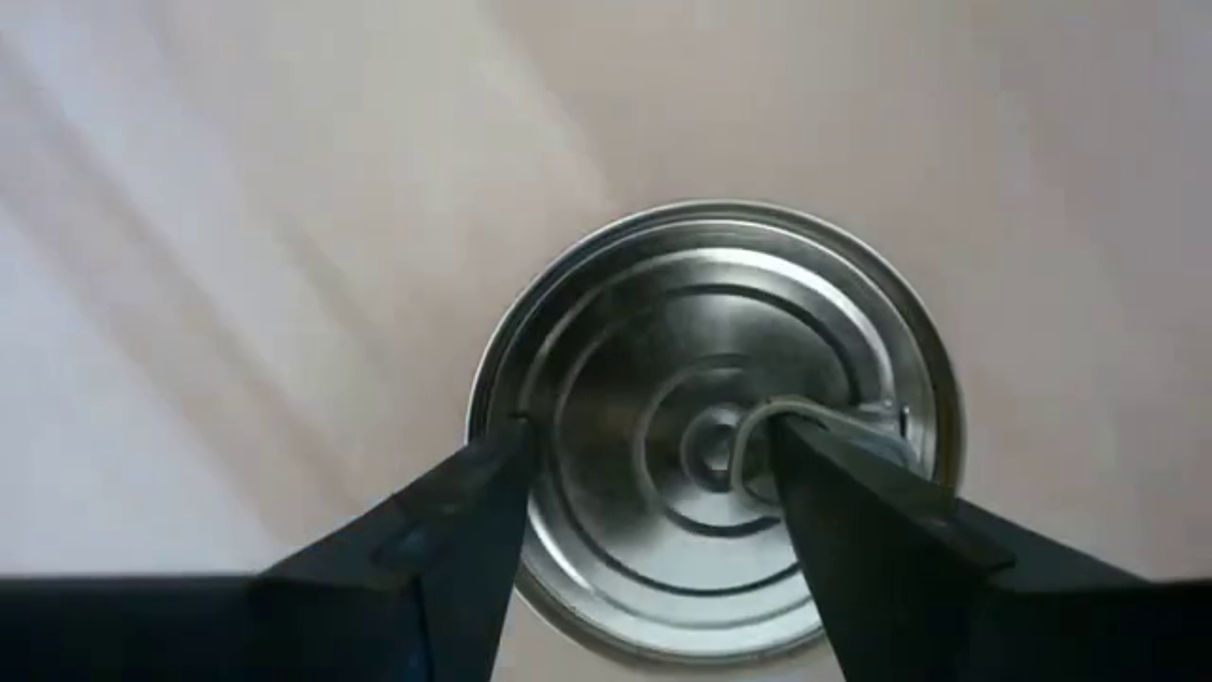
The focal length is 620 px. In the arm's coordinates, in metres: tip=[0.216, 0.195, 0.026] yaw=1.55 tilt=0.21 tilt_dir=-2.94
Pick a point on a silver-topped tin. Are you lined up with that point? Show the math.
Silver-topped tin: at (711, 427)
Going straight down, the gripper lands at: (657, 392)
Offset right in the picture ~ 0.012 m
Offset up in the picture ~ -0.008 m
Picture right, in the arm's axes = (cos(yaw), sin(yaw)) = (cos(1.55), sin(1.55)) = (0.021, 1.000)
Picture up, in the arm's axes = (-sin(yaw), cos(yaw)) = (-1.000, 0.021)
Move = offset right * picture right + offset up * picture up = 0.012 * (0.021, 1.000) + (-0.008) * (-1.000, 0.021) = (0.008, 0.012) m
New position = tip + move = (0.216, 0.195) + (0.008, 0.012) = (0.224, 0.207) m
Distance to move = sqrt(0.008**2 + 0.012**2) = 0.014 m
Lined up (within 0.02 m)? 0.014 < 0.02, so yes
